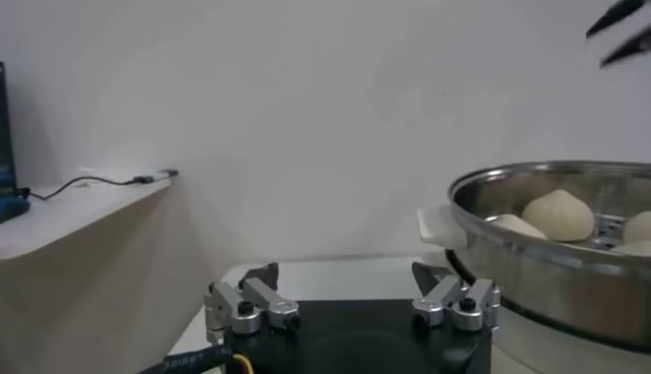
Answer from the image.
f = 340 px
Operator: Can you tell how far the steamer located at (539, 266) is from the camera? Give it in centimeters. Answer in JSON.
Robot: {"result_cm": 25.6}
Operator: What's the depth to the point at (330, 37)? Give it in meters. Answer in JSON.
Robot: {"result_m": 0.597}
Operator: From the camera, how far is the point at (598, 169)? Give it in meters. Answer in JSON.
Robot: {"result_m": 0.431}
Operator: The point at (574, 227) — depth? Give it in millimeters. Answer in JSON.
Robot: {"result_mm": 385}
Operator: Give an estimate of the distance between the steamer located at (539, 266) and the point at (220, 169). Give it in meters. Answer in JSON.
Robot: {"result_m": 0.588}
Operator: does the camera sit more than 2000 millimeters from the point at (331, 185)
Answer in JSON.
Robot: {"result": false}
